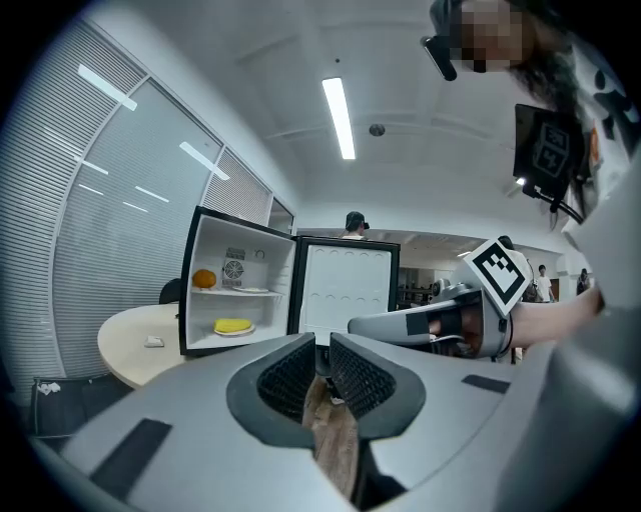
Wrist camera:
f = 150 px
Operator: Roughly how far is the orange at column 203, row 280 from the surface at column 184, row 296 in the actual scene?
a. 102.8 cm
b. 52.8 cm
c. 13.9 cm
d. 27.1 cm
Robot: c
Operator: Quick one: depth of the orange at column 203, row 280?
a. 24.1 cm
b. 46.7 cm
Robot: b
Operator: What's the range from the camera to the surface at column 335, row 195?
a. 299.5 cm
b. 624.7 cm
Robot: a
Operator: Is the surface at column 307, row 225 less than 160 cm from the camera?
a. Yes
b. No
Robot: b
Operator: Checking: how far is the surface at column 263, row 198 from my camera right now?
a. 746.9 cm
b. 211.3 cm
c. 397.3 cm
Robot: b
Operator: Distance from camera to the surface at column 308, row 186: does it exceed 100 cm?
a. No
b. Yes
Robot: b
